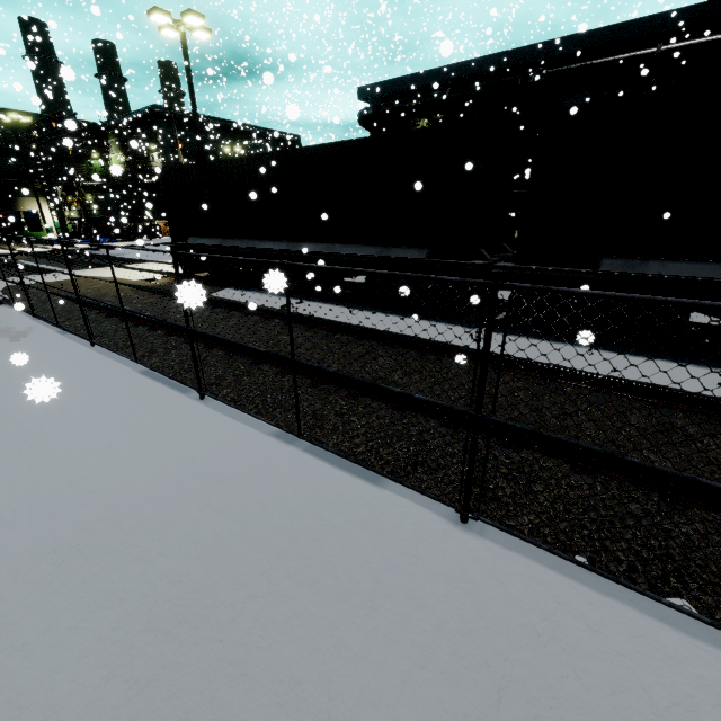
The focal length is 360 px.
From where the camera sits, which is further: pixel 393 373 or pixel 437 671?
pixel 393 373

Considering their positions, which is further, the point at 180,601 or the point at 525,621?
the point at 180,601

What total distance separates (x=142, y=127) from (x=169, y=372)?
5654 cm

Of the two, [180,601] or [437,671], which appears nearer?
[437,671]

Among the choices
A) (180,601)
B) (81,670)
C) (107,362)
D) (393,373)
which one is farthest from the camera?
(107,362)

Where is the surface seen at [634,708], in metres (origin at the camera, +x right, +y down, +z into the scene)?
(1.66, 2.10, 2.18)

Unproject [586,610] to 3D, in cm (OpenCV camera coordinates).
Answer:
(162, 179, 258)

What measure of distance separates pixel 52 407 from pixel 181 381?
1748mm

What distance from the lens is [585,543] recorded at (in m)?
2.98

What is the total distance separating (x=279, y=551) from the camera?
3037 millimetres

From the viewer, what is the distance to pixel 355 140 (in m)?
8.53

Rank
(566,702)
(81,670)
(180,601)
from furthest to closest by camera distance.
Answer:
(180,601)
(81,670)
(566,702)

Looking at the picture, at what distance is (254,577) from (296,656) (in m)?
0.68

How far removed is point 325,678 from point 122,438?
3.69 metres

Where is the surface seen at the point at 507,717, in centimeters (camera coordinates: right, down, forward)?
(91, 222, 224)

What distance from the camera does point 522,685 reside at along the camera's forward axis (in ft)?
7.73

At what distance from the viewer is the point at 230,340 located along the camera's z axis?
4.55 metres

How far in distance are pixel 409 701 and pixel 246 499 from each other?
2.09m

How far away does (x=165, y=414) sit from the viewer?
201 inches

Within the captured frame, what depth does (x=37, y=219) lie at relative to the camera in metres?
34.0

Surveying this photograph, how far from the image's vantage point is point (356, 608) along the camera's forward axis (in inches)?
102

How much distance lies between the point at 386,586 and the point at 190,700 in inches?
57.3

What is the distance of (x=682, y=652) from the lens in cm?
232
